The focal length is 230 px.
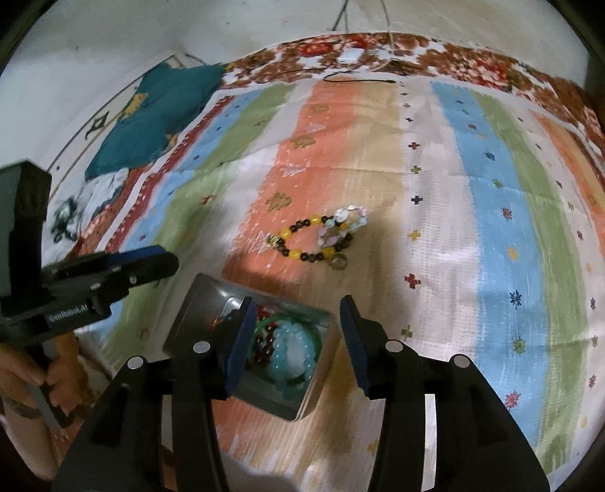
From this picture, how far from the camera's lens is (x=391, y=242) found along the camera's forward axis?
0.255m

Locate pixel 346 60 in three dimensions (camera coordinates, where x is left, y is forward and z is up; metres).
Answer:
(-0.149, 0.581, 0.628)

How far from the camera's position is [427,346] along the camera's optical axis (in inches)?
7.25

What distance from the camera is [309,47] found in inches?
26.31

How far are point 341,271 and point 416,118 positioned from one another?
35.6 cm

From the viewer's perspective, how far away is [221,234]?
323 mm

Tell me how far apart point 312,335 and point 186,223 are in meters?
0.277

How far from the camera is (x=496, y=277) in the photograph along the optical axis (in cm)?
19.6

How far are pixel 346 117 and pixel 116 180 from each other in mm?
679

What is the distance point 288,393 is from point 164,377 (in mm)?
168

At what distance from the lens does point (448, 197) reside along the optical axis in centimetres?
25.9

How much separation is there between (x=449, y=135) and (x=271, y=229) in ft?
1.133

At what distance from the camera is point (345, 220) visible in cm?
28.2

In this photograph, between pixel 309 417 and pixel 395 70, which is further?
pixel 395 70

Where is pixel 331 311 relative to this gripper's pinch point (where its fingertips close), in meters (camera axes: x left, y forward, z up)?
(-0.030, 0.104, -0.029)

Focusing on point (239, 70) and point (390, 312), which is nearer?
point (390, 312)

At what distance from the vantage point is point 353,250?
26.2 cm

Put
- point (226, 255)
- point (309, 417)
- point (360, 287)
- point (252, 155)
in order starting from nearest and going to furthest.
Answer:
point (309, 417) → point (360, 287) → point (226, 255) → point (252, 155)

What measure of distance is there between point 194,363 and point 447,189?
33.1 cm

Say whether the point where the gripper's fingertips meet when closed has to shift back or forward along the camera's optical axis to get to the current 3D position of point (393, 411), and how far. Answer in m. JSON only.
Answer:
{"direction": "back", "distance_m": 0.081}

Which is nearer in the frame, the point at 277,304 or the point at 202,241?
the point at 277,304

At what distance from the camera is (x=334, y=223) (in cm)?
28.2

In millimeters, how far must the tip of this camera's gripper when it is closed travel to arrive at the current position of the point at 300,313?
79

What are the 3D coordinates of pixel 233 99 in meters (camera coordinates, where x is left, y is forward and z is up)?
(0.221, 0.624, 0.486)

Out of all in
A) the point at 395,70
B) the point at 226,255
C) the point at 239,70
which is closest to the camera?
the point at 226,255

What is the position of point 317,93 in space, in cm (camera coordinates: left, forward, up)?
(-3.9, 48.5, 38.3)

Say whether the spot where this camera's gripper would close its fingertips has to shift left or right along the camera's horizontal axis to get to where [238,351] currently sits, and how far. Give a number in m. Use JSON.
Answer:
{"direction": "left", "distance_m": 0.026}
